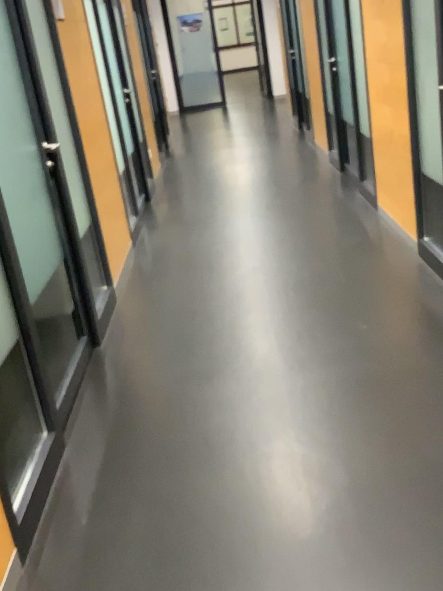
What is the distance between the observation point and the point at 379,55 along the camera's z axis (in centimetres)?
442

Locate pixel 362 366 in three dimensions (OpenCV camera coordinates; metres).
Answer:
(0.59, 0.30, 3.01)

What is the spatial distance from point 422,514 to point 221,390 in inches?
43.5

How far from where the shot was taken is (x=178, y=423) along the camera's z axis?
2806 mm

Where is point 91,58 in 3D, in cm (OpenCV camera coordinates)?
(-75, -137, 412)

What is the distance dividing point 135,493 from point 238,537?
439mm

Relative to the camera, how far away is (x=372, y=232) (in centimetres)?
467

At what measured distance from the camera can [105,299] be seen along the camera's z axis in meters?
4.15

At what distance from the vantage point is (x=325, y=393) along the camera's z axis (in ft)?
9.35

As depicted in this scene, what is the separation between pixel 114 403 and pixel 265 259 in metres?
1.73

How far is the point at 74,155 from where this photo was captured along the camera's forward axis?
12.0ft

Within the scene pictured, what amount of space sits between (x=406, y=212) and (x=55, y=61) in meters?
2.26

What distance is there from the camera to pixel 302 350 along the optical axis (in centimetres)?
324

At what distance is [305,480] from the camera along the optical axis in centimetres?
234

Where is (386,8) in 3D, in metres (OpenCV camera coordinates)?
(0.99, -1.72, 4.19)

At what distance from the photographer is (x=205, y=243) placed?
16.2ft

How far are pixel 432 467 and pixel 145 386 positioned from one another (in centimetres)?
132
